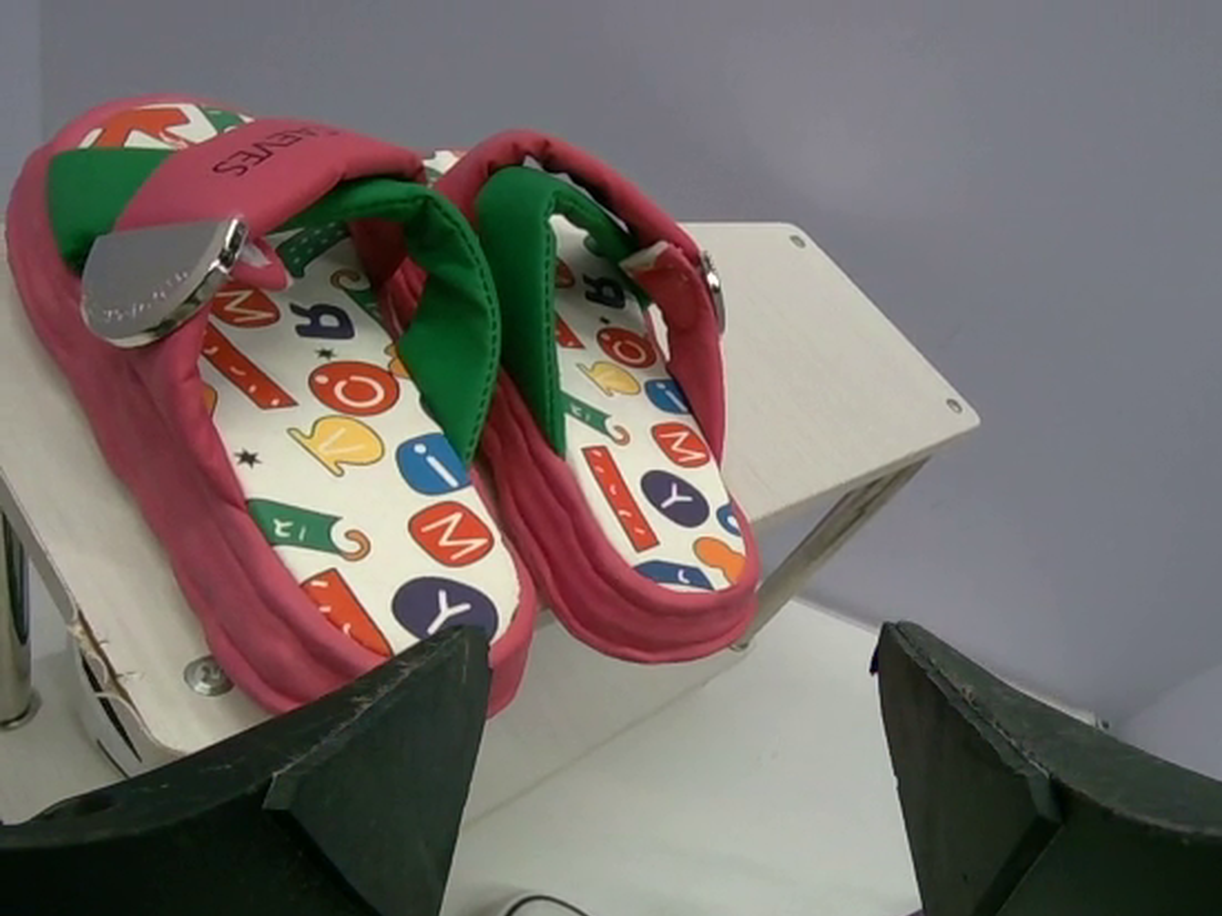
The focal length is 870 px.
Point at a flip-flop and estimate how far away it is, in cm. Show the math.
Pixel: (289, 449)
Edges: (136, 497), (494, 300)
Size in the image = √((494 - 136)² + (497 - 300)²) = 409 px
Actual size ≈ 11.0 cm
Distance = focal length · actual size / size in the image = 870 · 11.0 / 409 = 23.4 cm
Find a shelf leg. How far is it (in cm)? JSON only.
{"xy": [16, 697], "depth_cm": 41.9}
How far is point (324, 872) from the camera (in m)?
0.088
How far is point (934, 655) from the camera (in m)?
0.123
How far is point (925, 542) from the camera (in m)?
0.851
